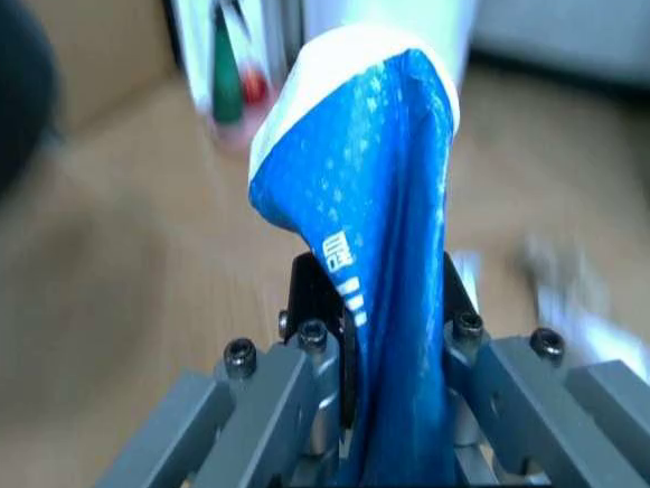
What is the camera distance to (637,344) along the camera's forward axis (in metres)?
0.522

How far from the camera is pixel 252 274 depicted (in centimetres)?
60.1

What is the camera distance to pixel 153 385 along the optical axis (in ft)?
1.604

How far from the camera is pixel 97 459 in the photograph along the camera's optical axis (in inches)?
17.11

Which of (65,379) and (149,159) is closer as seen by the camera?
(65,379)

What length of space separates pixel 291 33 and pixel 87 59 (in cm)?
52.7

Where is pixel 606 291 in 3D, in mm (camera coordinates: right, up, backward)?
(452, -57, -579)

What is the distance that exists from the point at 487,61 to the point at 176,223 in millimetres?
915

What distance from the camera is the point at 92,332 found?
535 millimetres

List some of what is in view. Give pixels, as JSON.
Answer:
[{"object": "crushed blue-white cup", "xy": [361, 219]}]

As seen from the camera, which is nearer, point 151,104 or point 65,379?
point 65,379

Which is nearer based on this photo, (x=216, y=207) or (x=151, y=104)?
(x=216, y=207)

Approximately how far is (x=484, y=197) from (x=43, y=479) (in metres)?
0.762

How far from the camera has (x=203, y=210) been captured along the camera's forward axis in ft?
2.251

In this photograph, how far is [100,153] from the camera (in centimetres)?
80.1

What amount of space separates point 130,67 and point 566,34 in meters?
1.122

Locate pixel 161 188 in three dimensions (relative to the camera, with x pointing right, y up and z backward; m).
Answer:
(-0.329, 0.083, -0.727)

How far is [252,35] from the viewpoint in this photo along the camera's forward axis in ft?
2.861
